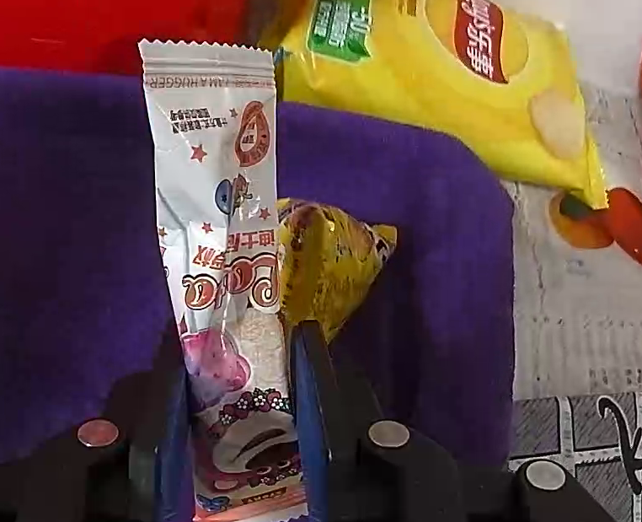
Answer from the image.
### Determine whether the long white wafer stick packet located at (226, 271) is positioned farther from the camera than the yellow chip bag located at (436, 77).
nope

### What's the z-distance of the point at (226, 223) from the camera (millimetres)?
~96 millimetres

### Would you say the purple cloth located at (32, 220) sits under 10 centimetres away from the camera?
nope

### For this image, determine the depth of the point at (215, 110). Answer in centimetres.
~9.0 centimetres

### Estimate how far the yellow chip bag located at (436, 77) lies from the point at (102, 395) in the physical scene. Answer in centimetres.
~18.8 centimetres

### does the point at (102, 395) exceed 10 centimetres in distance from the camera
yep

